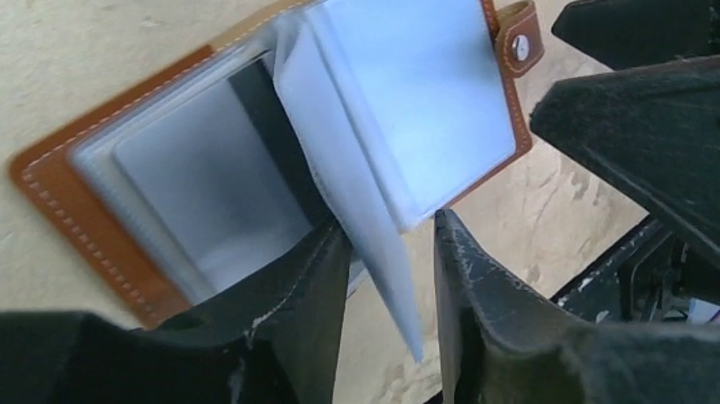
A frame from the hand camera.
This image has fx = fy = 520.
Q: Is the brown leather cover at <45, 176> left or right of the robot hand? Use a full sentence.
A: Compared with the jaws, the brown leather cover at <45, 176> is off to the left.
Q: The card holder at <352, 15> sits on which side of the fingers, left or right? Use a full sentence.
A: To reach the card holder at <352, 15>, the hand has to go left.
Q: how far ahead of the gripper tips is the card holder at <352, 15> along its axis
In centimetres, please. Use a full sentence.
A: The forward distance from the fingertips along the tool axis to the card holder at <352, 15> is 5.8 cm.
